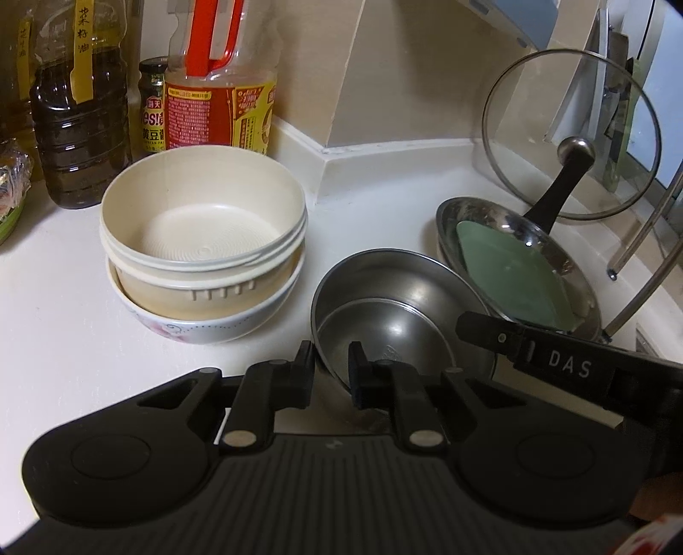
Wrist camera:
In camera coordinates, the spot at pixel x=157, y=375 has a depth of 17 cm.
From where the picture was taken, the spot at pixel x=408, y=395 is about 8 cm away.
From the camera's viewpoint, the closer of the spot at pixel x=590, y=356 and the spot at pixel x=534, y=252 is the spot at pixel x=590, y=356.
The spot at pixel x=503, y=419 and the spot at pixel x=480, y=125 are 58 cm apart.
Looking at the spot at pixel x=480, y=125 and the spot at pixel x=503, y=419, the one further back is the spot at pixel x=480, y=125.
